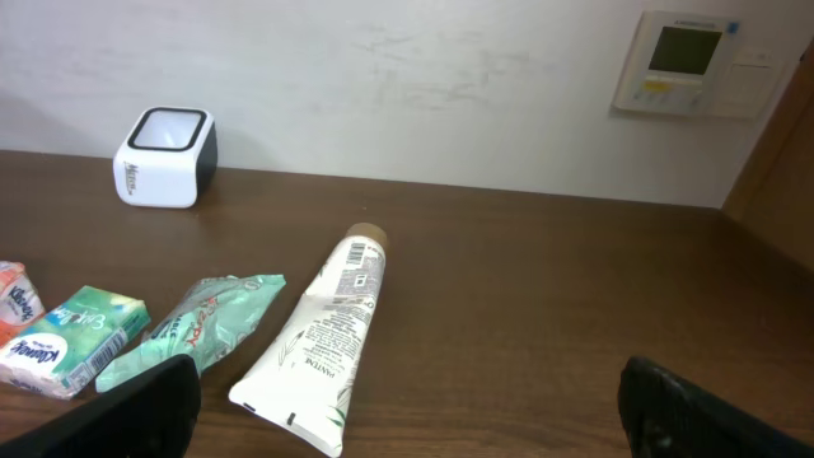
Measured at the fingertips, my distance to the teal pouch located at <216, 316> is 236 millimeters.
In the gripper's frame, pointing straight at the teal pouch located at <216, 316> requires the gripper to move down.
